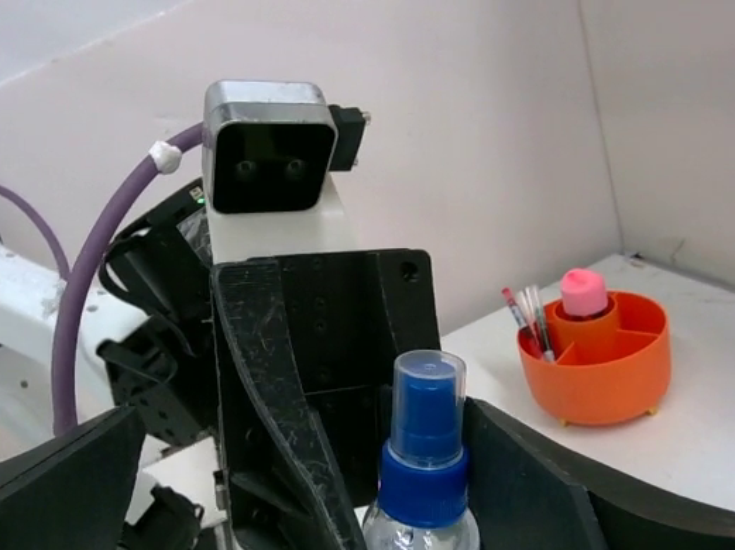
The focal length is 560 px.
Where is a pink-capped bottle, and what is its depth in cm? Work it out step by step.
Pixel: (584, 292)
Endpoints: (584, 268), (584, 318)
Span in the image = 318 − 268 = 50 px
True span ≈ 5.0 cm
Depth = focal length × true span ÷ span in the image = 560 × 5.0 ÷ 50 = 56.0 cm
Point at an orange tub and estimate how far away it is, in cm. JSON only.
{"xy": [600, 388], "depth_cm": 55.0}
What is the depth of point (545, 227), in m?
0.885
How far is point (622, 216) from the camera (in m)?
0.893
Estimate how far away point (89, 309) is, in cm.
35.1
